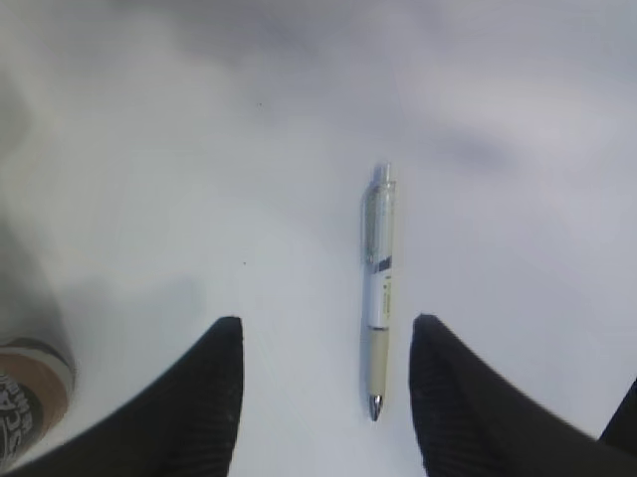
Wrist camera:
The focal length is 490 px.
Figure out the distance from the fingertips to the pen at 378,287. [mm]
Approximately 156 mm.
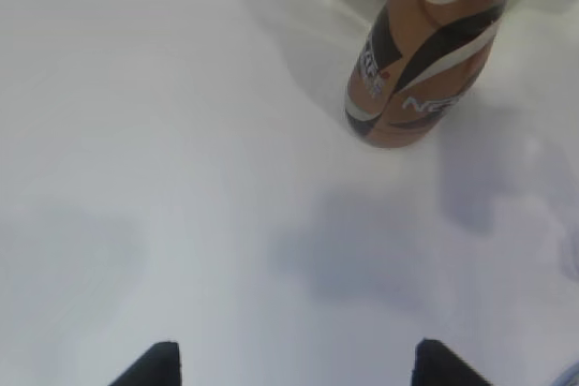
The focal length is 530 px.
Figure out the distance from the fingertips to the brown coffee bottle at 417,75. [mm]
Approximately 175 mm.
